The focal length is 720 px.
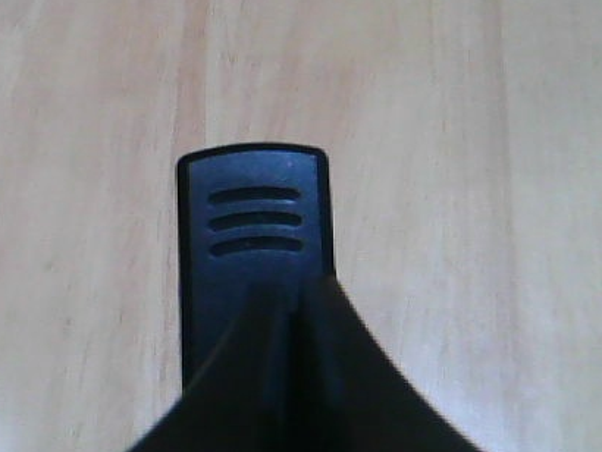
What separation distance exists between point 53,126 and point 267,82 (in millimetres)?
79

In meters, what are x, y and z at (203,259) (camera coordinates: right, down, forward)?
(-0.019, 0.006, 0.142)

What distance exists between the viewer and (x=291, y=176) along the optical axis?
143 millimetres

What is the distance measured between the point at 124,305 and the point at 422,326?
0.307 ft

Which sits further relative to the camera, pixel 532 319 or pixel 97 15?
pixel 97 15

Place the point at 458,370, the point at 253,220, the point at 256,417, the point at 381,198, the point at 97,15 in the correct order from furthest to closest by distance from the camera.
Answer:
the point at 97,15, the point at 381,198, the point at 458,370, the point at 253,220, the point at 256,417

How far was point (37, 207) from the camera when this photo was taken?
248 mm

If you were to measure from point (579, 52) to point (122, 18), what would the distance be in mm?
173

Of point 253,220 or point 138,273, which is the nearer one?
point 253,220

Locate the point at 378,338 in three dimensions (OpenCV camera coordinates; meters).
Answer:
(0.023, 0.034, 0.227)

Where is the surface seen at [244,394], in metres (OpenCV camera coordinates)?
(-0.006, 0.019, 0.084)

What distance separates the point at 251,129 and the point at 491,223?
8.7 centimetres

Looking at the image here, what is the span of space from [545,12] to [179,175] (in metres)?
0.181

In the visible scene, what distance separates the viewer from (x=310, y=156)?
5.81 inches

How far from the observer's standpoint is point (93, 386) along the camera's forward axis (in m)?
0.225

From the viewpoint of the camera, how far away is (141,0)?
0.915ft

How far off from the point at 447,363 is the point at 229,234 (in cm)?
10.8

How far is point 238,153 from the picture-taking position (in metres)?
0.146

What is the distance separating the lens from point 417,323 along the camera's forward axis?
0.228 meters

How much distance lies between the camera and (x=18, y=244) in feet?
0.798

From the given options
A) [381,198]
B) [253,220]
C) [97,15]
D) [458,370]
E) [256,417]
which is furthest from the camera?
[97,15]

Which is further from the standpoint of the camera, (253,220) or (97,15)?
(97,15)

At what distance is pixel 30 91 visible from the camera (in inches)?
10.45
